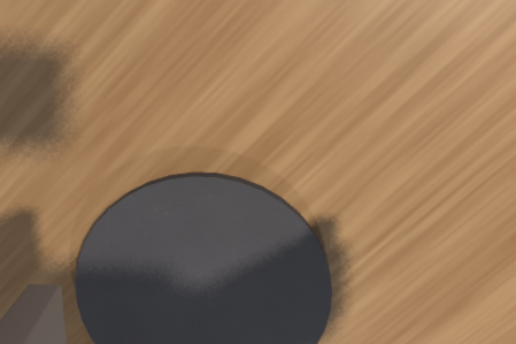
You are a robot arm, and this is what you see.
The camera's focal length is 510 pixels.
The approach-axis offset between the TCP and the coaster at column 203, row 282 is 2.9 in.
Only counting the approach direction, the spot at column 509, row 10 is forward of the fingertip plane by 3.1 in.
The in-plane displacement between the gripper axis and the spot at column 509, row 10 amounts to 2.9 in to the right and 2.2 in up.
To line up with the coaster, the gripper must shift left.
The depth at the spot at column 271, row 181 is 7.0 in.
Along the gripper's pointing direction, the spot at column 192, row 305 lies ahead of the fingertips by 2.9 in.
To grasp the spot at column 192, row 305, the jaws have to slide left.
